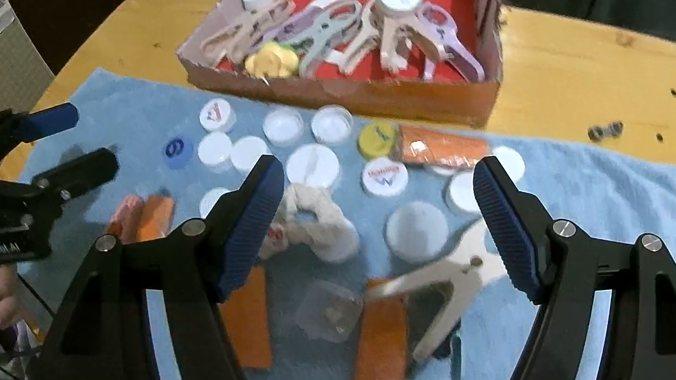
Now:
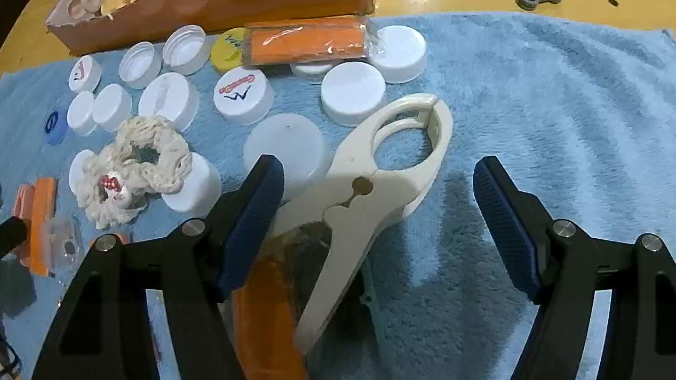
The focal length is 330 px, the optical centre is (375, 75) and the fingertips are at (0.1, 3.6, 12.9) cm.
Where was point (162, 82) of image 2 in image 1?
[312, 151]
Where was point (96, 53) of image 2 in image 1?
[226, 96]
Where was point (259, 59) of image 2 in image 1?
[407, 158]
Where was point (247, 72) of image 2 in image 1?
[392, 164]
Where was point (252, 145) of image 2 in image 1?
[395, 223]
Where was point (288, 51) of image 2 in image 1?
[431, 156]
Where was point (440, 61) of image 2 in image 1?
[529, 176]
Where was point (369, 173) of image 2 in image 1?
[481, 254]
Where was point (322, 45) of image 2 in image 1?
[455, 156]
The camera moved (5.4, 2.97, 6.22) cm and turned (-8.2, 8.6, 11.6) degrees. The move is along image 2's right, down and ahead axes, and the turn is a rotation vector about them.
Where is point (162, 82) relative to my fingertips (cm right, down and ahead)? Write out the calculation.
Match in image 1: (312, 151)
Lens distortion: too large to triangulate
Depth by eye ≈ 16.5 cm
Right of the camera ≈ -12.5 cm
Down from the camera ≈ 0.4 cm
From the fingertips = (right, down, depth) − fingertips = (-12.5, 0.4, 16.5) − (0.1, 3.6, 12.9) = (-12.6, -3.2, 3.6) cm
Between the fingers? no
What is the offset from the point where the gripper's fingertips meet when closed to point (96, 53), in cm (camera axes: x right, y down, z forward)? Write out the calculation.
Match in image 1: (226, 96)
Lens distortion: too large to triangulate
Depth by eye ≈ 19.8 cm
Right of the camera ≈ -23.0 cm
Down from the camera ≈ -1.8 cm
From the fingertips = (right, down, depth) − fingertips = (-23.0, -1.8, 19.8) − (0.1, 3.6, 12.9) = (-23.1, -5.4, 6.9) cm
Between the fingers? no
